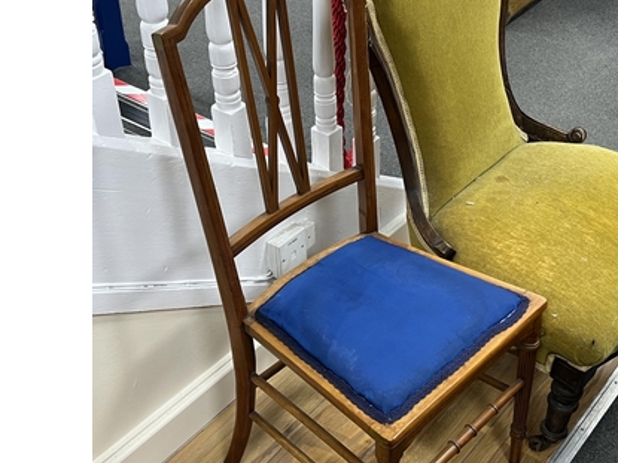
Q: How far is the blue seat cushion at column 386, row 322 from where the picture was taken (feet)?
A: 5.6
Q: What depth does the camera see the wooden chair frame at column 288, row 207 at (feet)?
A: 6.0
Q: Need depth of the spot at pixel column 265, row 323 from the camera. [feet]
A: 5.9
Q: Compared with the spot at pixel column 606, row 219, is the spot at pixel column 373, row 350 farther from the camera?
A: No
Q: please estimate depth for the spot at pixel column 539, row 198
[feet]
A: 6.6
Q: What is the true 3D distance from the spot at pixel column 606, row 219 to the wooden chair frame at column 288, row 207 (feet)?
A: 1.8
